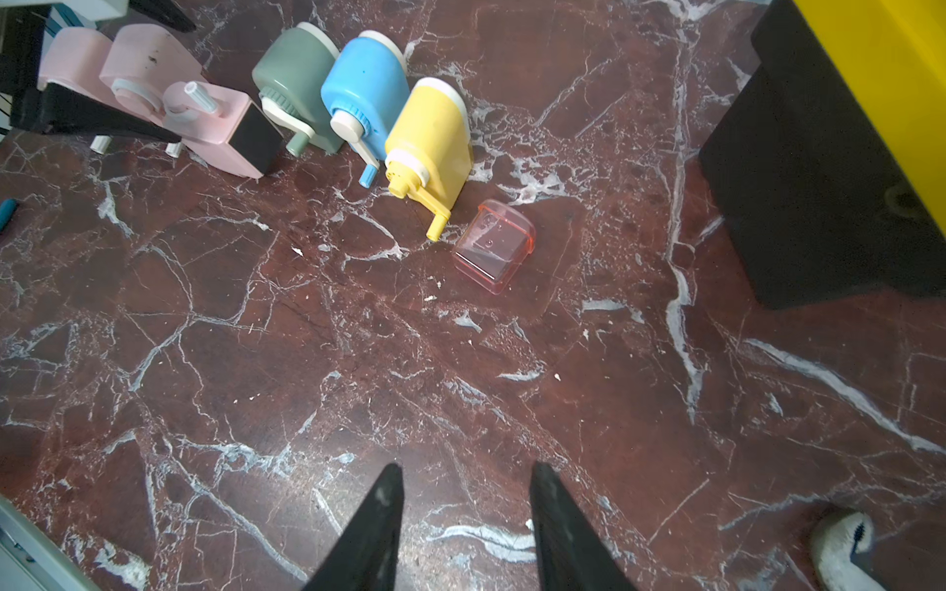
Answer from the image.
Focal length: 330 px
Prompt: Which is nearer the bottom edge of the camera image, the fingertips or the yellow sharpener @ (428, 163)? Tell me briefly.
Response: The fingertips are nearer the bottom of the camera image than the yellow sharpener @ (428, 163).

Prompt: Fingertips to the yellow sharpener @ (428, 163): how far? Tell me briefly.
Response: 210mm, roughly.

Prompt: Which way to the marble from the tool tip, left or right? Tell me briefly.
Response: Looks like left.

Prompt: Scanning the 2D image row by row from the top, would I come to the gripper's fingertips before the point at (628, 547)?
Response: Yes.

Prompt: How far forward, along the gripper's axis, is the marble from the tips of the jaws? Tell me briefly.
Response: The marble: 192mm.

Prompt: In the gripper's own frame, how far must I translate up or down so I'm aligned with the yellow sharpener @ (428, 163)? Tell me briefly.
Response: Go 56mm up.

